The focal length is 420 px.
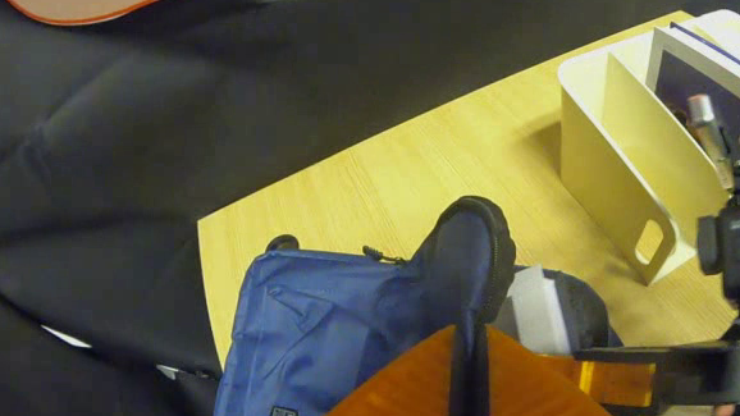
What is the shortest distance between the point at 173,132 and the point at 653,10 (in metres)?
0.959

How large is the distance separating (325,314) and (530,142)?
43.4 centimetres

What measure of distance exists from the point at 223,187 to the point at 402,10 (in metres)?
0.428

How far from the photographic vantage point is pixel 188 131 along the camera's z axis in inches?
20.92

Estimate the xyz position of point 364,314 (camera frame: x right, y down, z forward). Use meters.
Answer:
(-0.009, 0.123, 0.407)

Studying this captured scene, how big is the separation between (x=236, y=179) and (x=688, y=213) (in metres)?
0.674

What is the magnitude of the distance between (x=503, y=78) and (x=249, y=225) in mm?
551

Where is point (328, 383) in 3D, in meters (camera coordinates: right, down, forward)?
(-0.049, 0.195, 0.370)

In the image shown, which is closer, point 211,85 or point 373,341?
point 373,341

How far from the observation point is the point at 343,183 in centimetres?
67.2

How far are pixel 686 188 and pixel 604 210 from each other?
111 millimetres

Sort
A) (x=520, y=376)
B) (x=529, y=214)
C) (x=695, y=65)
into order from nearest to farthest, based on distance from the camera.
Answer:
(x=520, y=376) < (x=695, y=65) < (x=529, y=214)

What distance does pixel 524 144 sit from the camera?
1.999 feet

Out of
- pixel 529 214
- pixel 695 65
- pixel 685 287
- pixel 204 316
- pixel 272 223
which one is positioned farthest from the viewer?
pixel 204 316

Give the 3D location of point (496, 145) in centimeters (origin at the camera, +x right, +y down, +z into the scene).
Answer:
(20.1, -11.3, 62.4)

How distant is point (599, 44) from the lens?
672mm

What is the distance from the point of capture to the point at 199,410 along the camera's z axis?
0.764m

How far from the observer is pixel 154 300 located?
0.713m

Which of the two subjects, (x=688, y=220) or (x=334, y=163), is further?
(x=334, y=163)

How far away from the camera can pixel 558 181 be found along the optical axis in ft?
1.816

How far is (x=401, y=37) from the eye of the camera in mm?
527

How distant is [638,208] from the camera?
366mm
